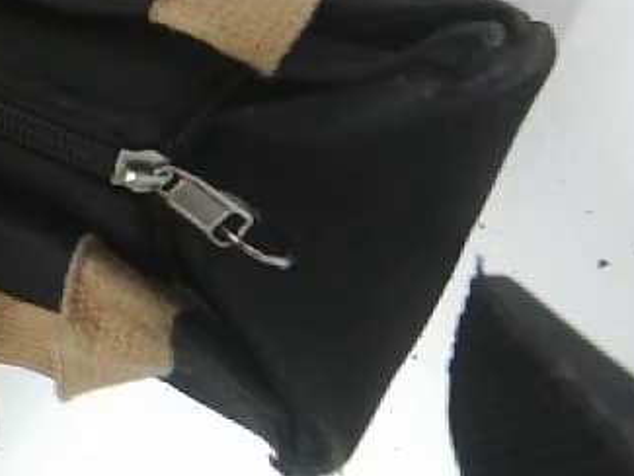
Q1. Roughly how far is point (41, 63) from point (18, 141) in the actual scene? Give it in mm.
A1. The distance is about 16 mm.

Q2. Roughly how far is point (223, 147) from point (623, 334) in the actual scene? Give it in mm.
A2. The distance is about 201 mm.

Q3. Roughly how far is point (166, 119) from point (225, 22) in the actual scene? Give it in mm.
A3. The distance is about 23 mm.

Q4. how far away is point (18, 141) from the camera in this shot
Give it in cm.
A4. Approximately 17.6 cm.

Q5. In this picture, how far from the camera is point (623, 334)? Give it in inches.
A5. 13.4 in.

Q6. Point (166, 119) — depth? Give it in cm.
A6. Maybe 17.9 cm.

